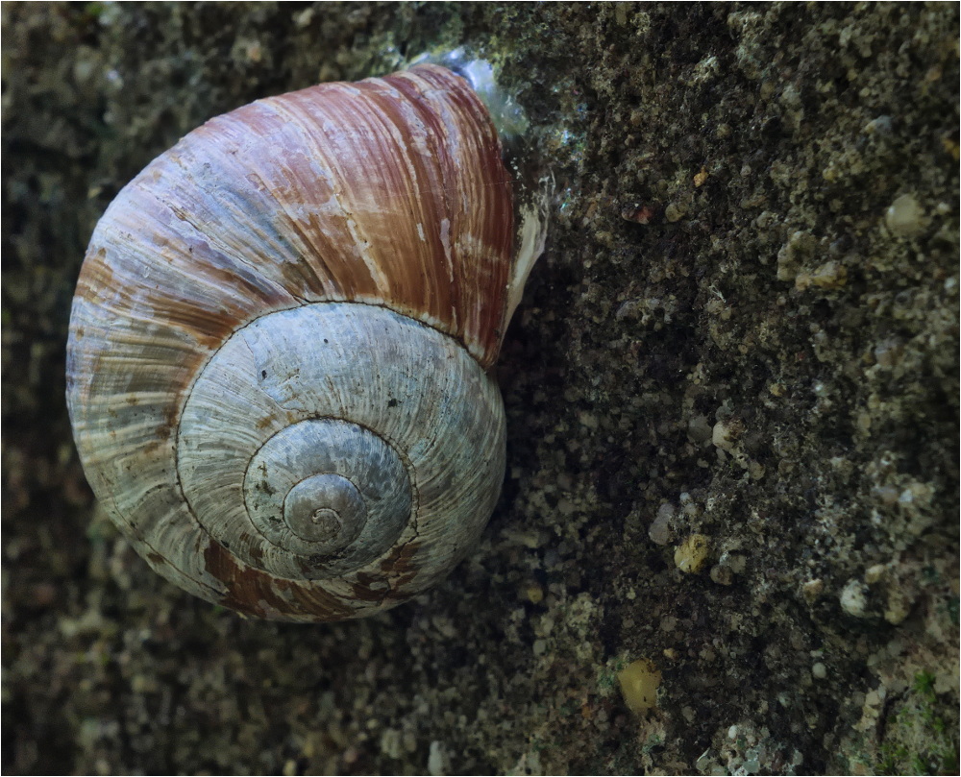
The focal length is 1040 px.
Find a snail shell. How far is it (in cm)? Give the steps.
Position in the image: (302, 346)
Endpoints: (233, 607), (379, 81)
Size in the image = √((379 - 233)² + (607 - 81)²) = 546 px
Physical size ≈ 3.8 cm
Distance from the camera = focal length × physical size / size in the image = 1040 × 3.8 / 546 = 7.2 cm
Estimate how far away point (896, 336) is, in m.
0.06
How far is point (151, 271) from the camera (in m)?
0.07
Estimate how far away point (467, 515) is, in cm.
7.6
